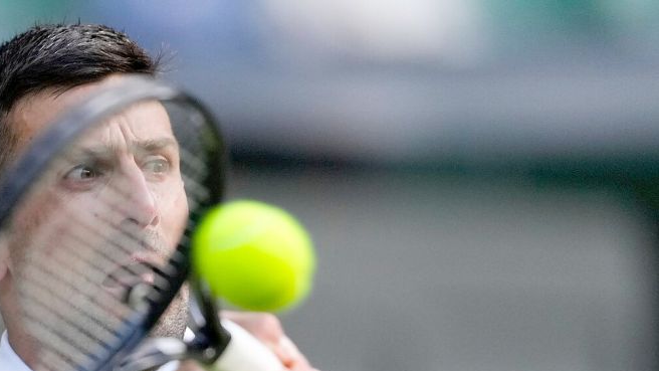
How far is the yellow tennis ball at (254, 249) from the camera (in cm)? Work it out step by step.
Endpoints: (193, 255), (316, 255)
Actual size ≈ 7.5 cm
Size in the image = 316 - 193 = 123 px
Focal length ≈ 11890 px
Depth = focal length × actual size / size in the image = 11890 × 7.5 / 123 = 725.0 cm
